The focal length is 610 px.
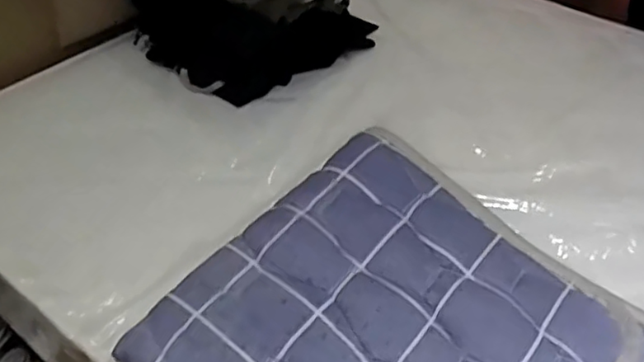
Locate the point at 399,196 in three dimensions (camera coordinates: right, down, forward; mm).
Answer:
(93, 18, 739)

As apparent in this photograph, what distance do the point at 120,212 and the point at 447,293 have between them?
1.388 ft

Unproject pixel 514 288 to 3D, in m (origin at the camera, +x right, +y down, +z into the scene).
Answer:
(0.209, 0.116, 0.682)

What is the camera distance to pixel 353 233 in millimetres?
699

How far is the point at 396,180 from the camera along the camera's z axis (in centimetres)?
75.5

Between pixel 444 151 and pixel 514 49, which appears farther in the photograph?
pixel 514 49

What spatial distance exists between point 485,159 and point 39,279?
0.64 meters

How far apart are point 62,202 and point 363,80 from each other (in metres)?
0.54

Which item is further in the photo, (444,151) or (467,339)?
(444,151)

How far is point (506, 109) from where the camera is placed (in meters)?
1.02

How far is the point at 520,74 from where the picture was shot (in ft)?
3.52

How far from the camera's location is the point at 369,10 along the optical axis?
1.22 metres

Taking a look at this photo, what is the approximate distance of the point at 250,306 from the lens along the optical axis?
637 millimetres

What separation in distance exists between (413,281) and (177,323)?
0.833 feet

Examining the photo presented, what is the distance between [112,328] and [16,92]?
20.30 inches

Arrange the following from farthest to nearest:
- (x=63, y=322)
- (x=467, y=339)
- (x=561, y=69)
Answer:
(x=561, y=69) → (x=63, y=322) → (x=467, y=339)

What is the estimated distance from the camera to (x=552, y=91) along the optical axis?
3.385 feet

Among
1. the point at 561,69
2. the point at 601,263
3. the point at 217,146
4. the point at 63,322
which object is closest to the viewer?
the point at 63,322

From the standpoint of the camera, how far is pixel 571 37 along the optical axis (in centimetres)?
115.5

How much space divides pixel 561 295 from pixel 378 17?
0.70 meters

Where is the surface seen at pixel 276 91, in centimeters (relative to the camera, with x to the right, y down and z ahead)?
(-7.7, -15.2, 103.2)

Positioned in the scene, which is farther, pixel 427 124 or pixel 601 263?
pixel 427 124

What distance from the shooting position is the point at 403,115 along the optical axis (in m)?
1.01
